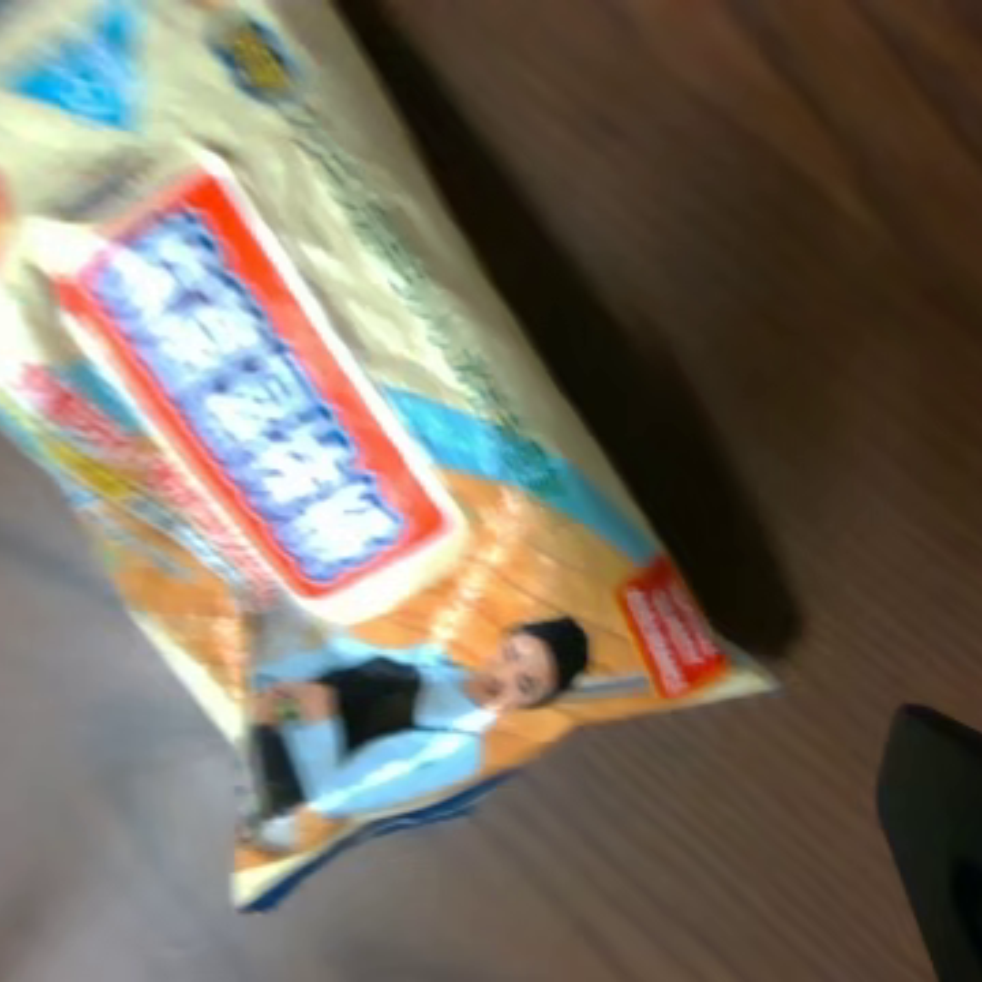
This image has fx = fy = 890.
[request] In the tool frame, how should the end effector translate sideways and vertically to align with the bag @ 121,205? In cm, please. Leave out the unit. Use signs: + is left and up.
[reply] [5.5, 4.9]
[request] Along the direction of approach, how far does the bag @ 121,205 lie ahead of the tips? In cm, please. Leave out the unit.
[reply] 10.8
